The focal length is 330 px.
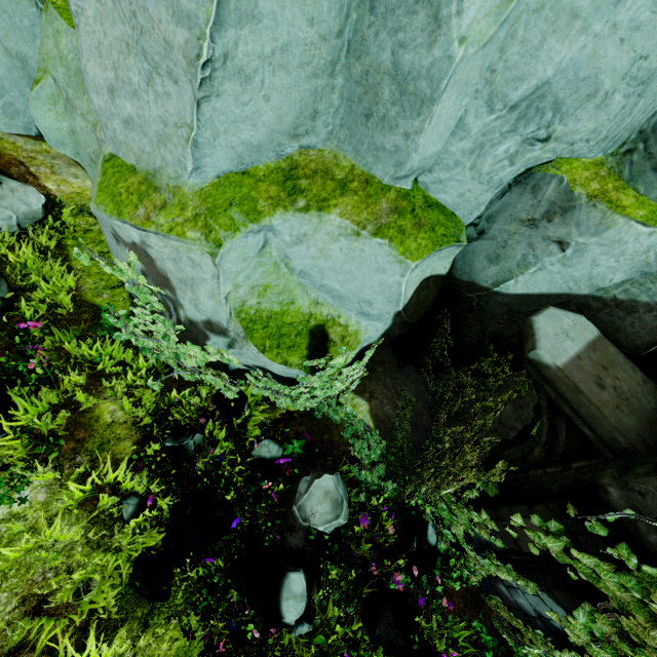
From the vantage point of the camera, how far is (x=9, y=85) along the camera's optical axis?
5.27 m

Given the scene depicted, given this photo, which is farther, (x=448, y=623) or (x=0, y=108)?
(x=0, y=108)

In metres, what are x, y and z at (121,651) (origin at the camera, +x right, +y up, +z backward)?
(-1.95, -3.04, -3.09)

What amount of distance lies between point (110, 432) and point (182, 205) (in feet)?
9.41

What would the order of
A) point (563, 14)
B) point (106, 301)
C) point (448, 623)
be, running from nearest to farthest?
point (563, 14), point (448, 623), point (106, 301)

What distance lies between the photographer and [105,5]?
297 cm

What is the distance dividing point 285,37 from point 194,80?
2.71ft

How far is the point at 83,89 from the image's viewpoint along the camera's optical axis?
17.1 ft

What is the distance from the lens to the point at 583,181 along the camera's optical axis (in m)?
3.13

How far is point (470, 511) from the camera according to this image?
12.7 ft

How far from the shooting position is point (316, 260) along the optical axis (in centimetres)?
386

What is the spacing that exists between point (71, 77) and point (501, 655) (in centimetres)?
1058

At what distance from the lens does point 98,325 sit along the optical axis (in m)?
4.50

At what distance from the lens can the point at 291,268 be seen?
4.06 meters

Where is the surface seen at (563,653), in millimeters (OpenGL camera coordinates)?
(2505, -3469, -3508)

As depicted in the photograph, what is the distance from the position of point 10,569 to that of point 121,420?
1.58 meters

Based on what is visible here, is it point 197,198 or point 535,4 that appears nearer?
point 535,4

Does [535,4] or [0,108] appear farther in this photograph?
[0,108]

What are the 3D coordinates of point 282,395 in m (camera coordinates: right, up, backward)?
(-0.65, -0.96, -4.68)

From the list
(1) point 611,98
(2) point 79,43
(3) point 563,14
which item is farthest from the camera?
(2) point 79,43

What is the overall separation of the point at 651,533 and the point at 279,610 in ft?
11.0

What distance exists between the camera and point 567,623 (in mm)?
3201

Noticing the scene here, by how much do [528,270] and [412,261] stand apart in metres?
1.32
